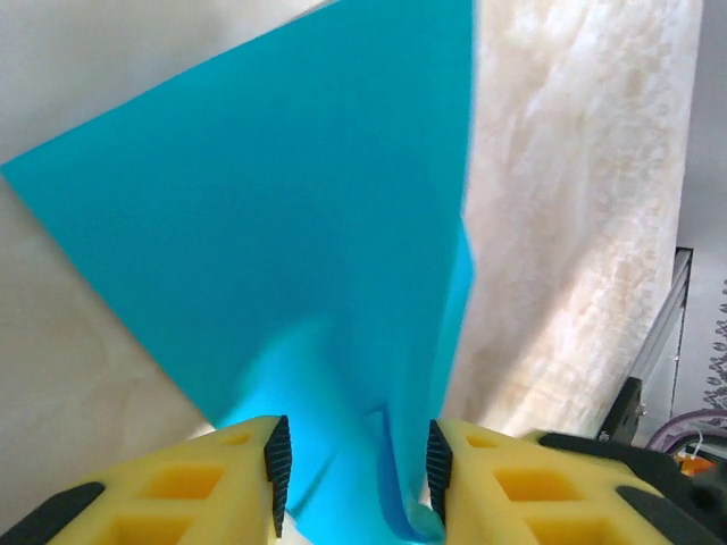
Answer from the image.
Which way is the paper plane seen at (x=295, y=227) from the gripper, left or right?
left
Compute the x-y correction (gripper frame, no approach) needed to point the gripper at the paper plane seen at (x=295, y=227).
Left by 0.015 m and up by 0.036 m.
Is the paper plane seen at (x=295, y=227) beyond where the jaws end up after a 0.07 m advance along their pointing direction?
No.
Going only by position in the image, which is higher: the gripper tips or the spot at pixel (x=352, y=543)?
The gripper tips.
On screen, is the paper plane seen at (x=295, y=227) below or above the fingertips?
Above.
